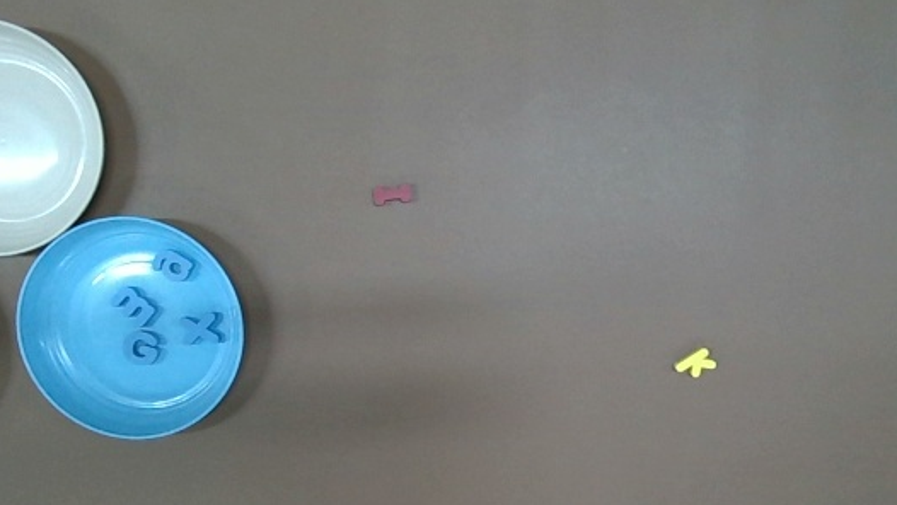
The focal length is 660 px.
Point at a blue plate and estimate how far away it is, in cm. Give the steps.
Position in the image: (128, 311)
Endpoints: (17, 327), (243, 327)
Apparent span = 243 - 17 = 226 px
Real span: about 19.3 cm
Depth = focal length * real span / apparent span = 660 * 19.3 / 226 = 56.4 cm
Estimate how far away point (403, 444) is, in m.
0.614
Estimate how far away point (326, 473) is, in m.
0.616
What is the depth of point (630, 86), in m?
0.581
